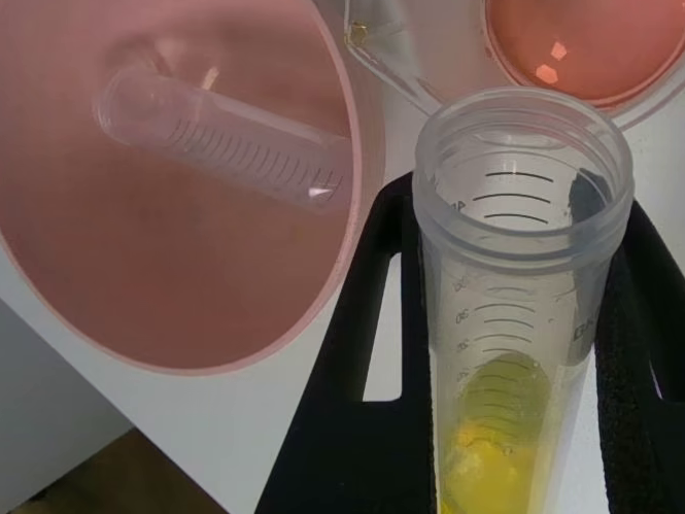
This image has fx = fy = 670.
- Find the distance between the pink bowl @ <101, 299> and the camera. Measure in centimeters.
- 26.1 centimeters
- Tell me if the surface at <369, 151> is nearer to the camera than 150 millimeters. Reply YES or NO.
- NO
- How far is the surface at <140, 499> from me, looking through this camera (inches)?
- 61.9 inches
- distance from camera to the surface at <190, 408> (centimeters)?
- 35.7 centimeters
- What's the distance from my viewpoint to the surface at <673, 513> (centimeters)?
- 6.2 centimeters
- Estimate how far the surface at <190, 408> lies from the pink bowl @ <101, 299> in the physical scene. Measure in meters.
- 0.114 meters
